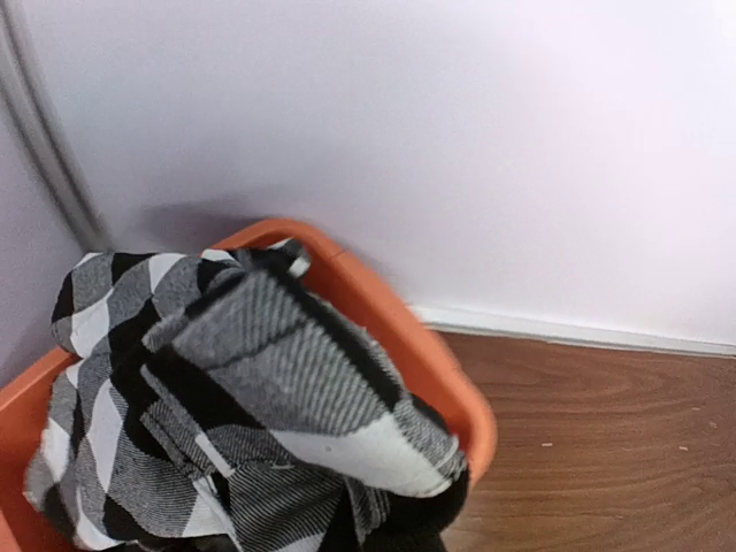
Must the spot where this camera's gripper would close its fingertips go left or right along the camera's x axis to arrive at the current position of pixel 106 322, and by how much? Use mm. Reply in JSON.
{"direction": "left", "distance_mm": 99}

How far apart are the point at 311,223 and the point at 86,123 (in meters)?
0.226

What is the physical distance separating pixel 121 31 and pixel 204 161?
12.8 cm

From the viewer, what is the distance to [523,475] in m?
0.372

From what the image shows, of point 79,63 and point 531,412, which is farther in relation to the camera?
point 531,412

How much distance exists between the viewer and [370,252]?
15.17 inches

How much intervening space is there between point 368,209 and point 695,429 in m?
0.607

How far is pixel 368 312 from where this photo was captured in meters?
0.327

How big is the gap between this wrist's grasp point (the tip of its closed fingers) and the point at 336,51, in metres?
0.232

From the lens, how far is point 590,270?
0.393 meters

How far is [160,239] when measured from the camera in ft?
1.233

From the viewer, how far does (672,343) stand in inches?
20.60

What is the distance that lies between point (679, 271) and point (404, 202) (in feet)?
1.190

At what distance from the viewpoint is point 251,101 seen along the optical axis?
23.9cm

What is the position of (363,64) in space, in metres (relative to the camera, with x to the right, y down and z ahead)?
(-0.009, -0.141, 0.217)

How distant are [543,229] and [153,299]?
13.01 inches

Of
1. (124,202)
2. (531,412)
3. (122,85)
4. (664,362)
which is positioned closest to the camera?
(122,85)

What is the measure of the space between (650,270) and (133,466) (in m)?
0.499

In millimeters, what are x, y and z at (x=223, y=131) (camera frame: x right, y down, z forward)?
(-117, -118, 262)

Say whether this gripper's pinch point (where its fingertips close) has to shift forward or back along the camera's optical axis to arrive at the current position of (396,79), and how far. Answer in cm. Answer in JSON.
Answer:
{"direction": "forward", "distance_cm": 13.3}

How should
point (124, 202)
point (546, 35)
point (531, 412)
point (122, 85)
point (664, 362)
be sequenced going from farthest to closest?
point (664, 362) → point (531, 412) → point (124, 202) → point (122, 85) → point (546, 35)

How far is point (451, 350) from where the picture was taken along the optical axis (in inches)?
16.94

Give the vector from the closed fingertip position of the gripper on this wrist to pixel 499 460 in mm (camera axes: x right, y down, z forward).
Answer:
(131, 134, 283)

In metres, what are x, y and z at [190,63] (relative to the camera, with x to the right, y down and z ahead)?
(-0.125, -0.150, 0.209)

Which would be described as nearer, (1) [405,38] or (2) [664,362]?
(1) [405,38]

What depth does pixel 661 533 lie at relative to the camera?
0.357m

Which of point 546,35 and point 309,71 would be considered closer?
point 546,35
